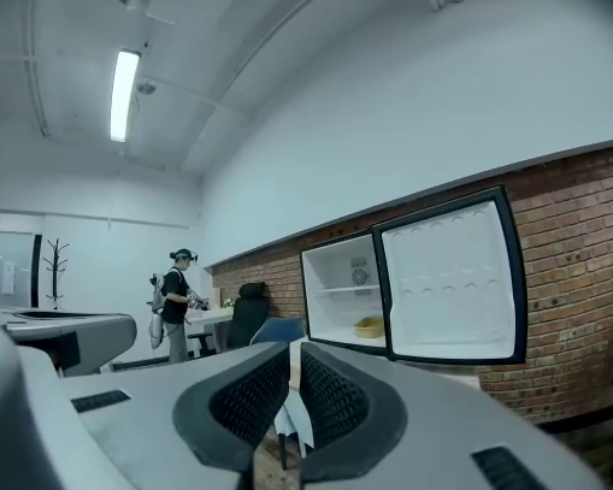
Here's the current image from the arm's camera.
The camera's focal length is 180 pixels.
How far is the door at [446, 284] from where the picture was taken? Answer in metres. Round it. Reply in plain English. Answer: 0.5 m.
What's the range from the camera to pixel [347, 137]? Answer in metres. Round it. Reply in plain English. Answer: 1.2 m or so.
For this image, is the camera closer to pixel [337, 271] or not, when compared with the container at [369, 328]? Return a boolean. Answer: false
